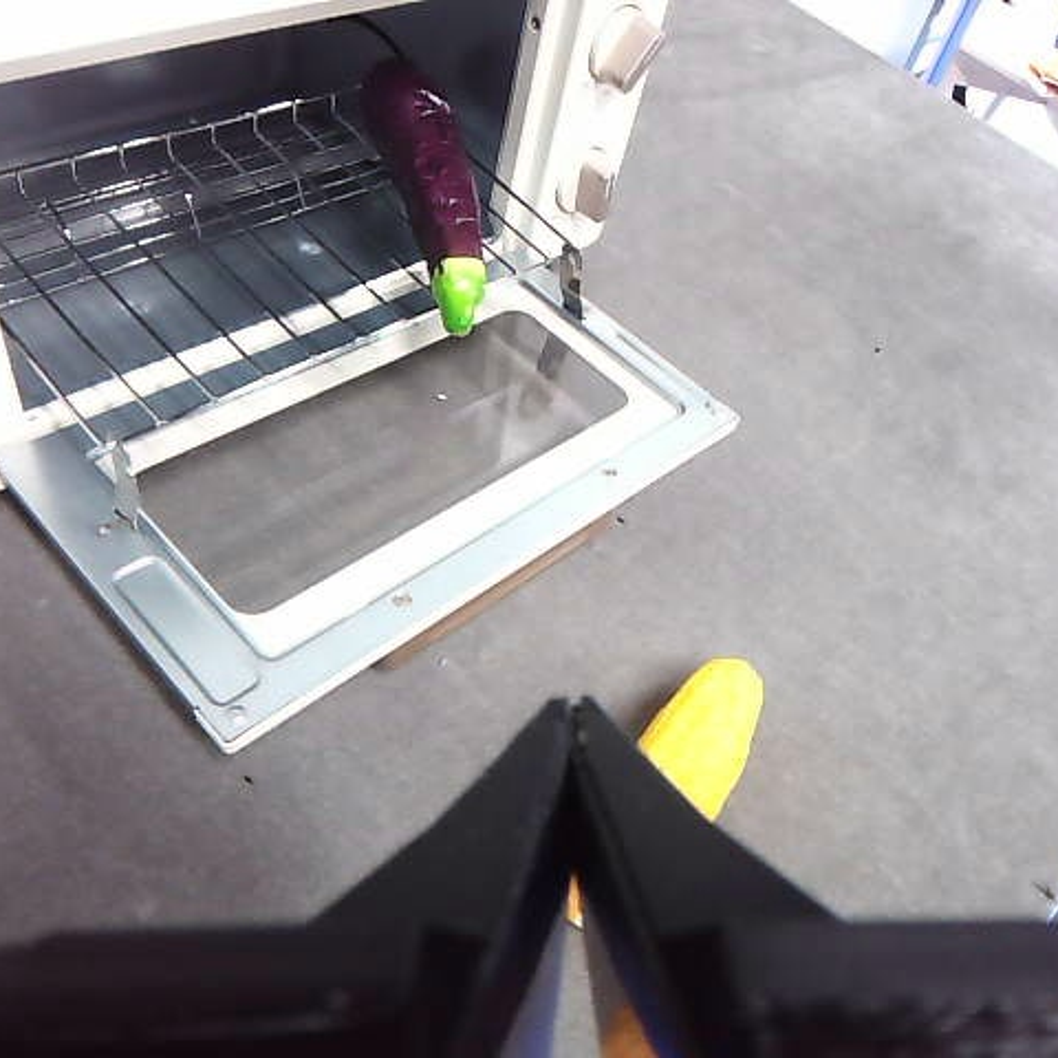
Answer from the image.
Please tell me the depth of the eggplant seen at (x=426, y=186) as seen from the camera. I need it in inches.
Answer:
18.2 in.
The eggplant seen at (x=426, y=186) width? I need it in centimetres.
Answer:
3.3 cm.
